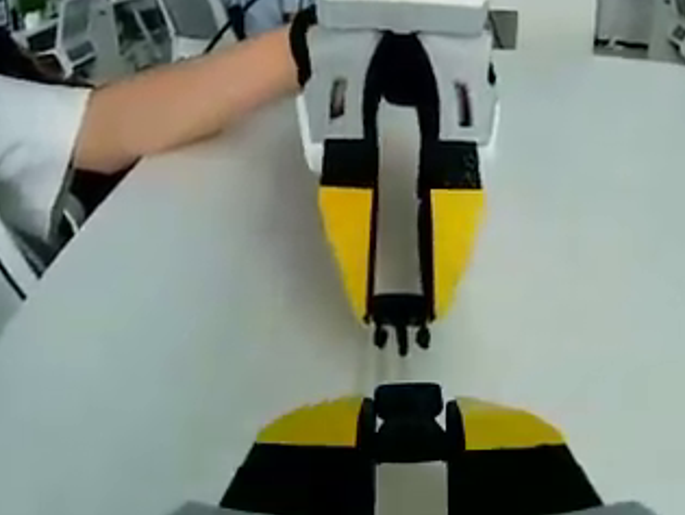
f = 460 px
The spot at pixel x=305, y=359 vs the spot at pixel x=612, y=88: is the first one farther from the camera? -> no
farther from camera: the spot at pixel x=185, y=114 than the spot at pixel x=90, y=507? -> yes
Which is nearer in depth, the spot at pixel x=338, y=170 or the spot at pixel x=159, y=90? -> spot at pixel x=338, y=170
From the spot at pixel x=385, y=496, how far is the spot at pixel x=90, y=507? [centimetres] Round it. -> 10
